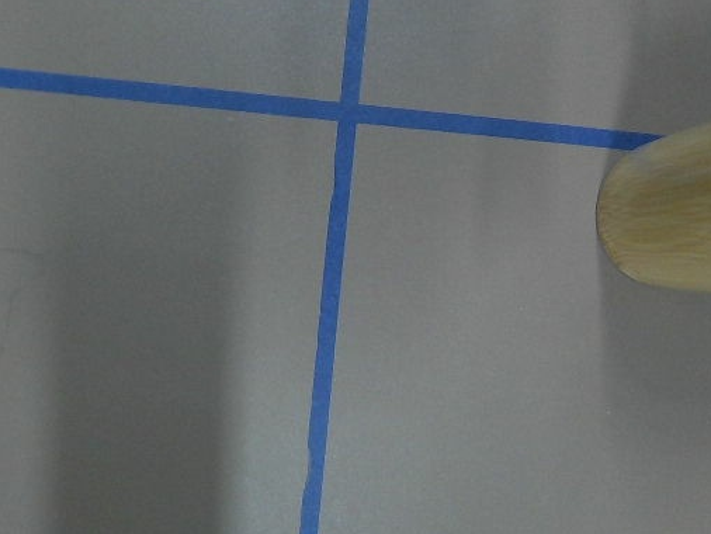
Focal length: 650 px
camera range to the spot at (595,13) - 35.4cm
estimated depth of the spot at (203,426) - 35.2cm
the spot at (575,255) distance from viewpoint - 35.7cm
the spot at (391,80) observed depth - 35.1cm
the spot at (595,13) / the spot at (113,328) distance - 31.1cm
